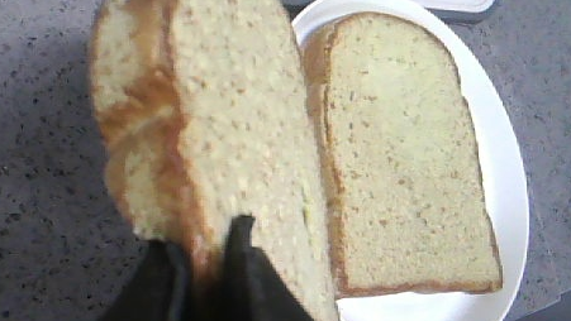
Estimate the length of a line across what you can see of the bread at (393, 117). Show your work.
Physical span ≈ 13.9 cm
Edge pixels: (378, 14), (420, 291)
Apparent span = √((420 − 378)² + (291 − 14)²) = 280 px
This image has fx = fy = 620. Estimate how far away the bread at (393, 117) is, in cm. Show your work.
Distance from the camera = focal length × physical span ÷ apparent span = 620 × 13.9 ÷ 280 = 30.8 cm
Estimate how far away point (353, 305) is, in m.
0.281
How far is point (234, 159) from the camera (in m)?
0.129
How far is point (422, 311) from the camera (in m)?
0.306
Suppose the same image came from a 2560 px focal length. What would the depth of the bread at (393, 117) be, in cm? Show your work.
Distance from the camera = focal length × physical span ÷ apparent span = 2560 × 13.9 ÷ 280 = 127.1 cm
